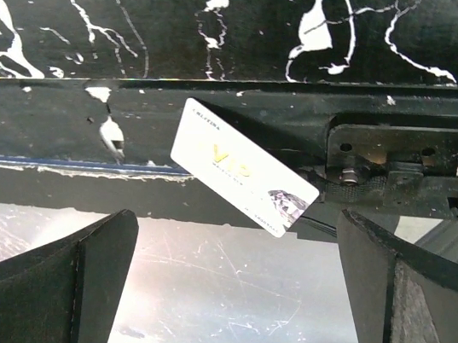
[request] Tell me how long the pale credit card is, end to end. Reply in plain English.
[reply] In real life, the pale credit card is about 8.5 centimeters long.
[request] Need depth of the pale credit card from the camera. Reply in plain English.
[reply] The scene depth at the pale credit card is 21.1 centimeters.
